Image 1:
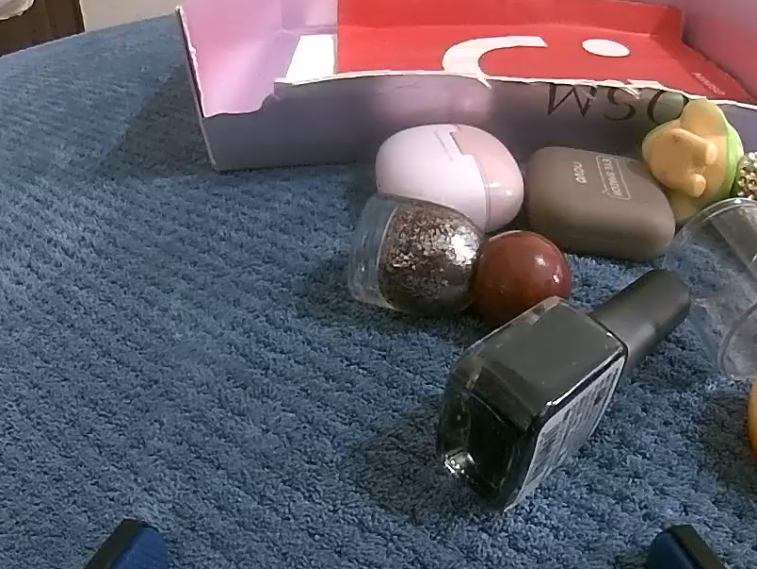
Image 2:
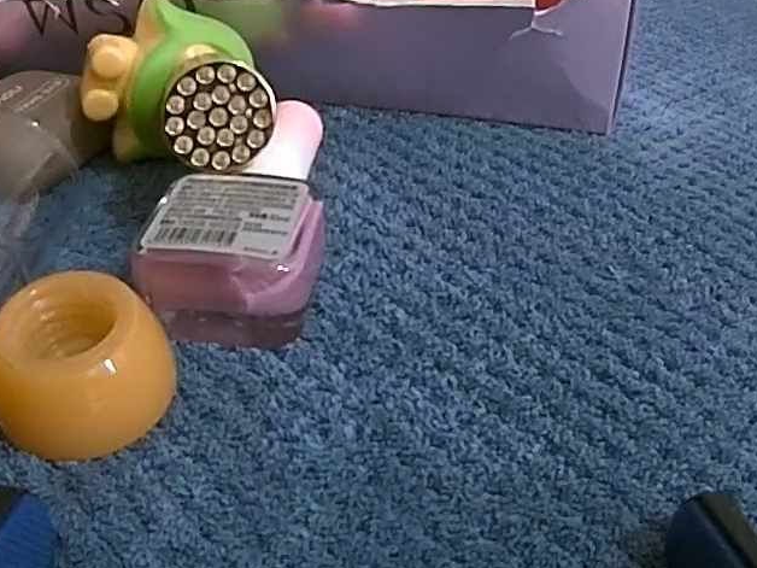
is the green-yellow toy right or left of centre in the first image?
right
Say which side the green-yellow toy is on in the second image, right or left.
left
